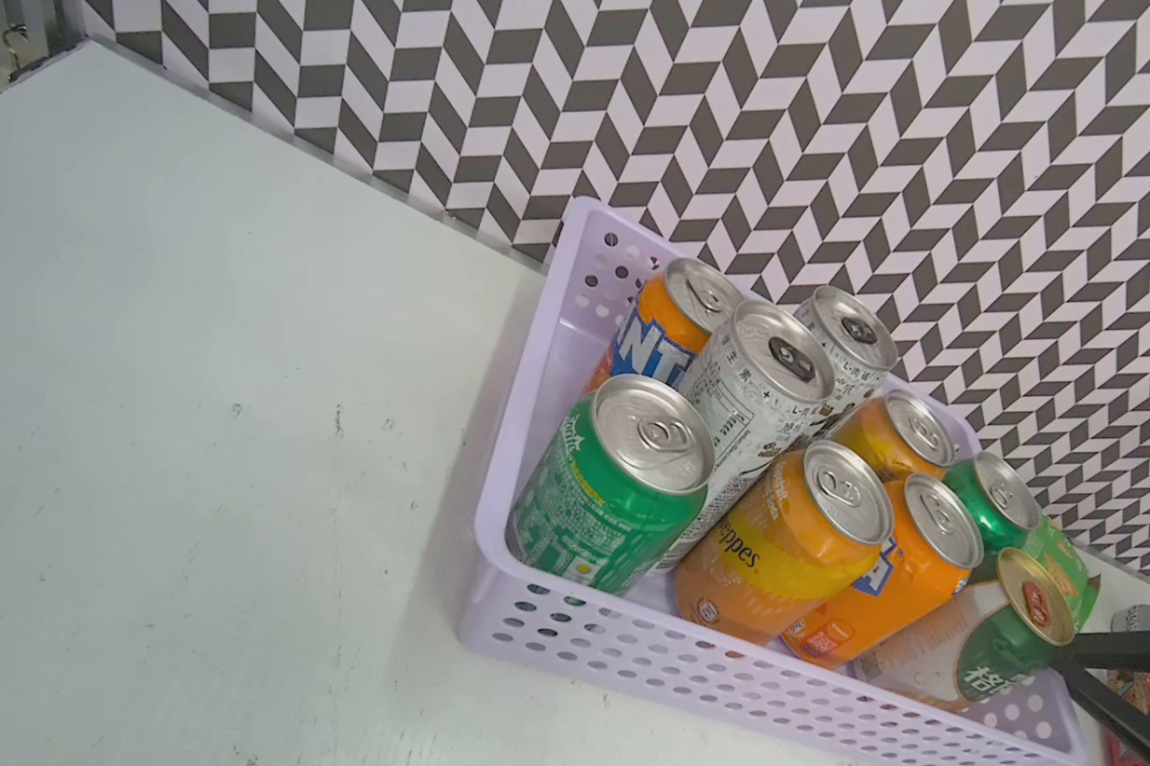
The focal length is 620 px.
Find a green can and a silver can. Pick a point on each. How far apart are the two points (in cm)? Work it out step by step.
Green can: at (609, 499), depth ≈ 24.9 cm
Silver can: at (758, 383), depth ≈ 27.3 cm
Offset in the image plane ≈ 7.8 cm
Depth offset = 27.3 - 24.9 = 2.4 cm
Distance = sqrt(offset in the image plane^2 + depth offset^2) = sqrt(7.8^2 + 2.4^2) = 8.2 cm
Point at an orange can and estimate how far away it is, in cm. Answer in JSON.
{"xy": [801, 535], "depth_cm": 29.4}
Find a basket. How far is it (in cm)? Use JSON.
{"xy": [540, 621], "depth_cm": 26.3}
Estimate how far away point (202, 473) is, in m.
0.27
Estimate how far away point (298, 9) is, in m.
0.36
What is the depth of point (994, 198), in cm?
43.5
